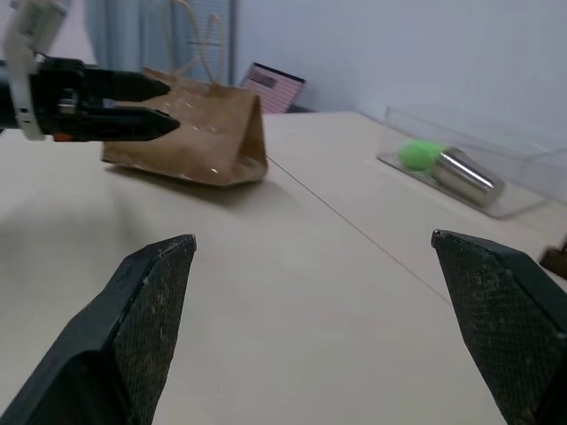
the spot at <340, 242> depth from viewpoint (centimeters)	38.0
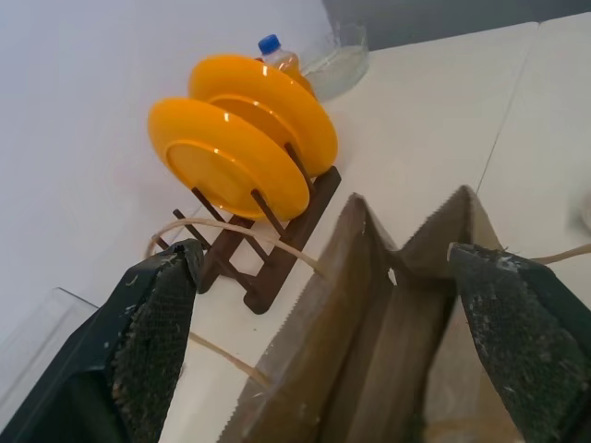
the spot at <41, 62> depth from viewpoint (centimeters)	41.2
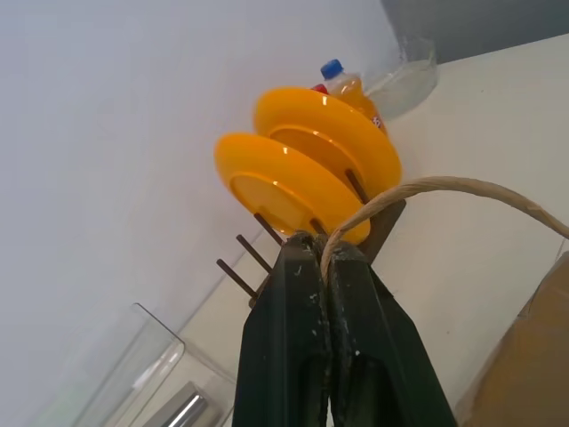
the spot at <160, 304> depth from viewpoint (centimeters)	48.5
